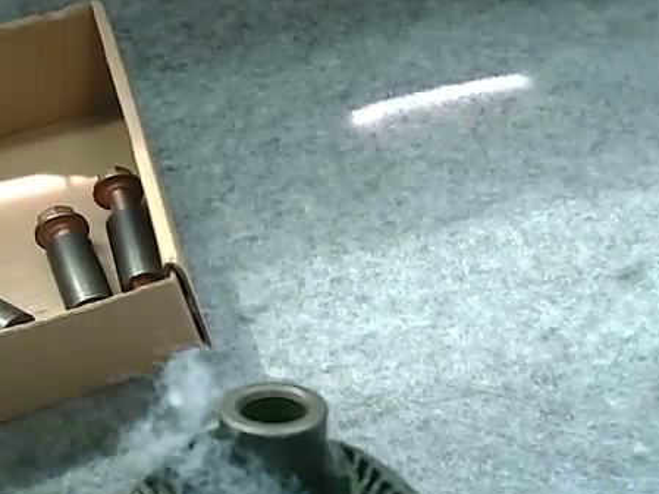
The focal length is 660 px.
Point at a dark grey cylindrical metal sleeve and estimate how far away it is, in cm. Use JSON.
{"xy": [79, 276], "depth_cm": 24.2}
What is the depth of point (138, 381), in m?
0.237
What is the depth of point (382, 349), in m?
0.238
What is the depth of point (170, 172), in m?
0.292
